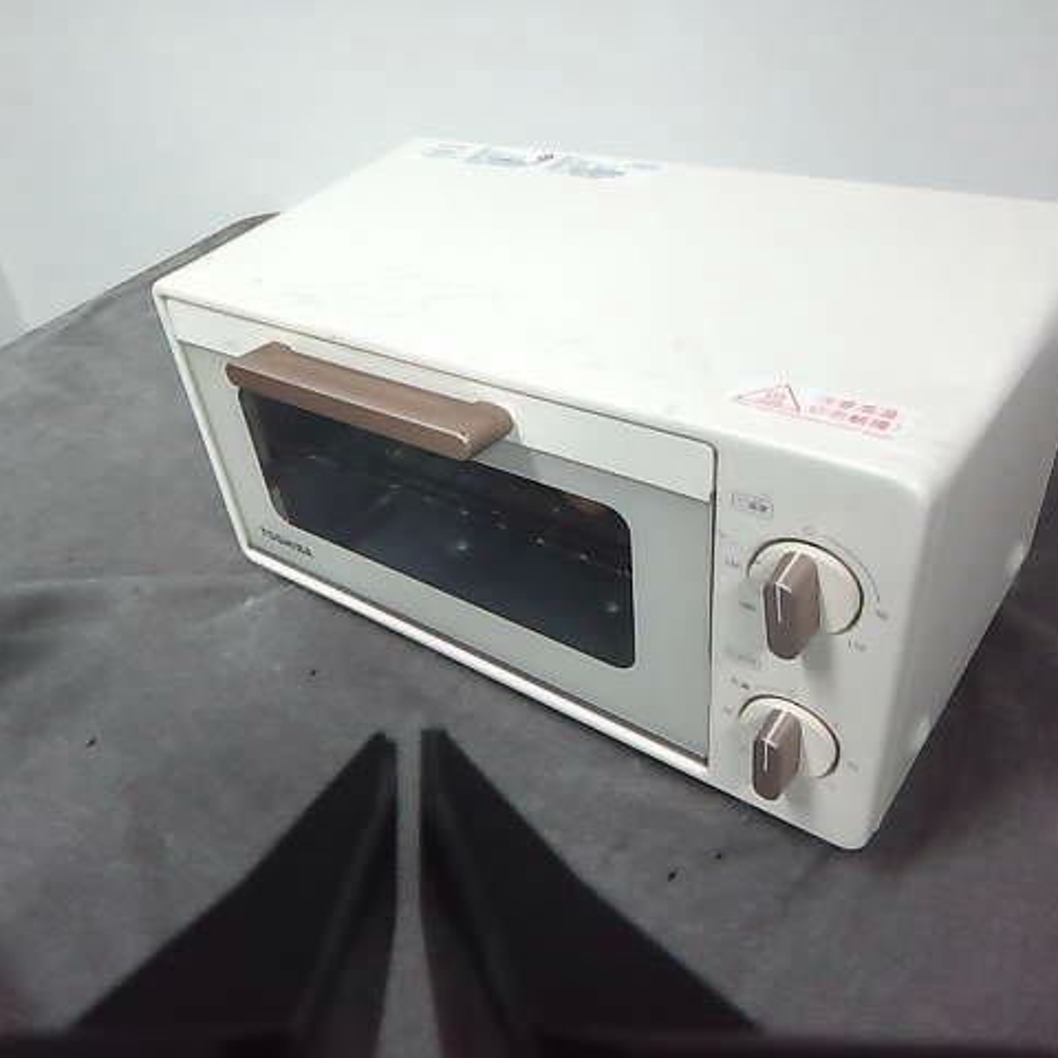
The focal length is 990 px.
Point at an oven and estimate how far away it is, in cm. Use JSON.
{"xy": [607, 441], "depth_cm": 35.0}
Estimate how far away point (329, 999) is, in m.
0.076
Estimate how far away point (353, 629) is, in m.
0.563
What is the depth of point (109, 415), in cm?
80.0
